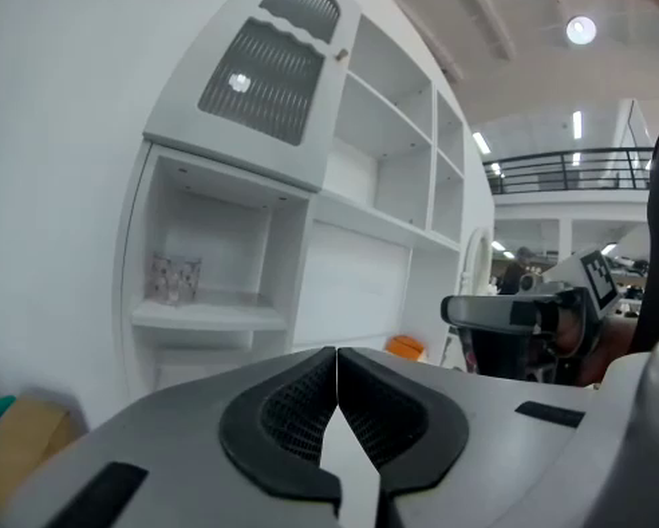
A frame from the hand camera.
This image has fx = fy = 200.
> please estimate depth for point (356,232)
approximately 76.0 cm
> Would you say the cup at (173,278) is behind point (352,164), depth-wise, from the camera's view?
no
> Give the depth of point (330,259) relative to the camera.
approximately 70.5 cm
